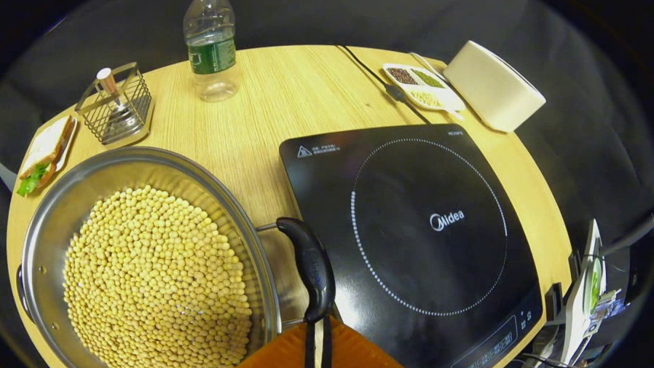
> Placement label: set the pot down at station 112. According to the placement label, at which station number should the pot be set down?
The pot should be set down at station 112.
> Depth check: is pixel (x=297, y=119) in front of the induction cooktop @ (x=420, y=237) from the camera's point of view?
No.
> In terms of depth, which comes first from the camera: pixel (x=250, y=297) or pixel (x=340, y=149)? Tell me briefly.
Pixel (x=250, y=297) sits closer.
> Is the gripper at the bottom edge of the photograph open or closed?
The gripper appears to be closed, or very nearly so, around the black handle.
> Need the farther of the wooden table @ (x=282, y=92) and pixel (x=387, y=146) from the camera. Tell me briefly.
My answer is the wooden table @ (x=282, y=92).
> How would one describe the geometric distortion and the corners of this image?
Wide-angle distortion with dark corners.
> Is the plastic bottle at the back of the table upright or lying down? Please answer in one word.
Upright
